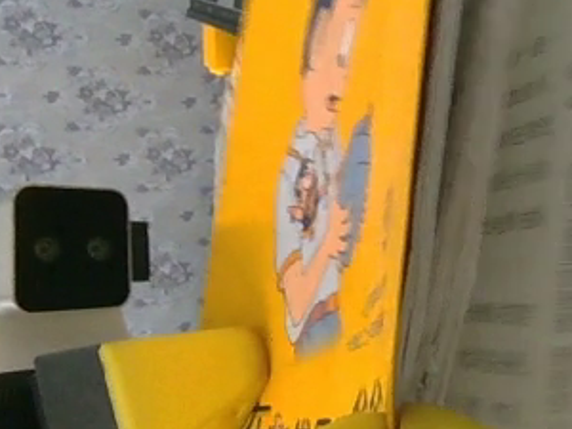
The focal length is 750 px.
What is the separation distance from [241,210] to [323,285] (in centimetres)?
5.9

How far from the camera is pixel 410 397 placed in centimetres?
9.3

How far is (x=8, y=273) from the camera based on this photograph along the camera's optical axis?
253 mm

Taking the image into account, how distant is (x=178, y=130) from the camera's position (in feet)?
2.506

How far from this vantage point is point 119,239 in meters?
0.273

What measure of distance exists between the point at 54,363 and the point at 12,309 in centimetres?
5.4

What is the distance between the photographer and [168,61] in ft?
2.466

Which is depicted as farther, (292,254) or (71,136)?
(71,136)

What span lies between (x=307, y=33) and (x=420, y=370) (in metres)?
0.108

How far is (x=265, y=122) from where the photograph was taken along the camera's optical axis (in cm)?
20.2

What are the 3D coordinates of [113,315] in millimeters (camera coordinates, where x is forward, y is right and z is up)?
(269, -59, -34)

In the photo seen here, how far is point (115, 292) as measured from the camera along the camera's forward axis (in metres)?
0.269

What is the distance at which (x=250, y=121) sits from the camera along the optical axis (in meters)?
0.211

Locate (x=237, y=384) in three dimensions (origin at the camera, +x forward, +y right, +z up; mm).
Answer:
(186, -11, -41)

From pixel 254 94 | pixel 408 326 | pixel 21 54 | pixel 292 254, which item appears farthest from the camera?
pixel 21 54

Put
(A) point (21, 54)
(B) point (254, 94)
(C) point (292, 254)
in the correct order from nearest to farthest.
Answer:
1. (C) point (292, 254)
2. (B) point (254, 94)
3. (A) point (21, 54)

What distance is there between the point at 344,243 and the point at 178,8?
64.5 cm

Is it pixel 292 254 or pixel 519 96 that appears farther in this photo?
pixel 292 254

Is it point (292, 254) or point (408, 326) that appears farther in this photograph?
point (292, 254)

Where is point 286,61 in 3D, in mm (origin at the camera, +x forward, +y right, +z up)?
(192, 0, 40)

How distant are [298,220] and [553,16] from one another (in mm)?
84

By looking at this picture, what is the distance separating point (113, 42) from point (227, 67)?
0.164 metres

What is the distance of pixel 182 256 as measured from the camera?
0.783 m
